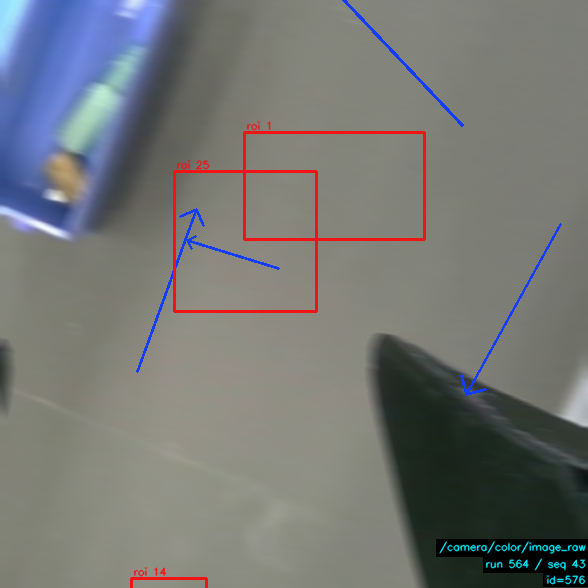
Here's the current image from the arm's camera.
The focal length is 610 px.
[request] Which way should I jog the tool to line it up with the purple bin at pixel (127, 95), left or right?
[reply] Confirmed: left.
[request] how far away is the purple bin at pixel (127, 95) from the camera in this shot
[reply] Close to 36.0 cm.
